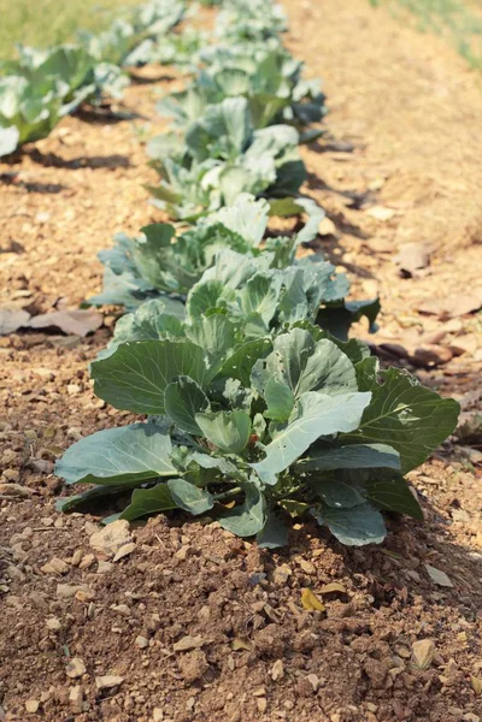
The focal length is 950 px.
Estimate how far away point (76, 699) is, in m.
2.023
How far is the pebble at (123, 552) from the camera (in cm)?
241.1
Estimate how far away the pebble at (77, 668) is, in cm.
209.6
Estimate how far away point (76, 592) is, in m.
2.271
